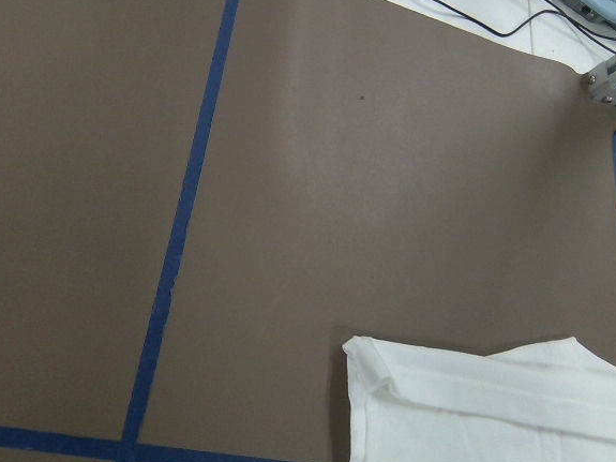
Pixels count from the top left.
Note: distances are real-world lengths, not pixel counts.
* **distance the point at x=511, y=32 to the point at x=257, y=447:** 0.636 m
* **range to the point at x=216, y=376:** 0.302 m
* **the point at x=129, y=2 range from camera:** 0.368 m
* **camera depth of the point at x=511, y=32:** 0.684 m
* **the point at x=225, y=238 distance from lens:** 0.333 m
* **the point at x=56, y=193 camera distance:** 0.304 m
* **depth reading for the point at x=257, y=447:** 0.296 m
* **distance between the point at x=129, y=2 and the point at x=225, y=238:** 0.195 m
